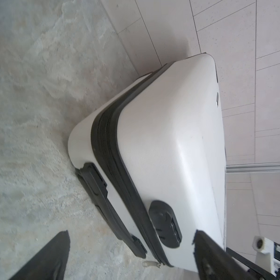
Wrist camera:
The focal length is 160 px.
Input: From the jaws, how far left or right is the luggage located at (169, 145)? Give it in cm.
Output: 4.0 centimetres to the right.
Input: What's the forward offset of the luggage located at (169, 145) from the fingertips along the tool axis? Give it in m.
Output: 0.082 metres.
